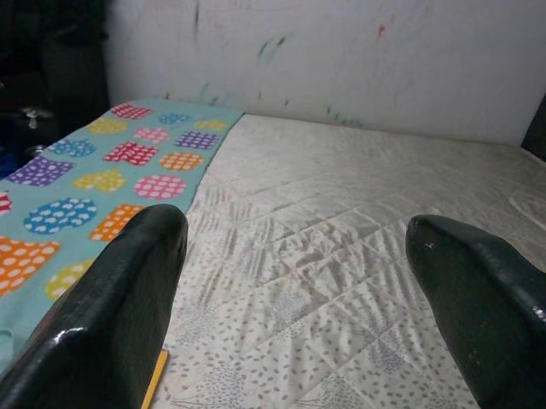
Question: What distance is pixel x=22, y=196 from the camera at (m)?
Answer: About 0.792 m

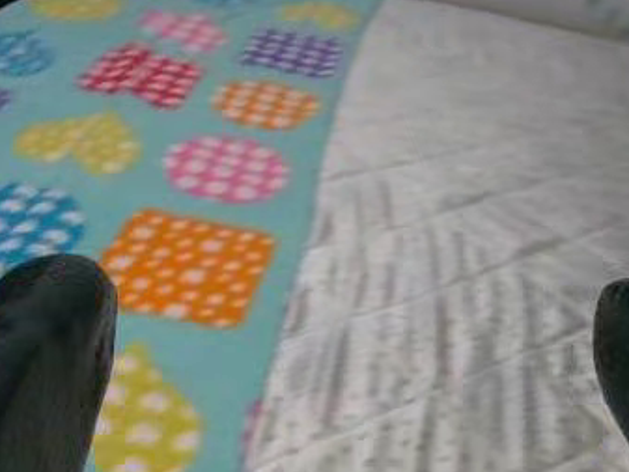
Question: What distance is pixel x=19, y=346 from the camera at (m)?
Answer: About 0.073 m

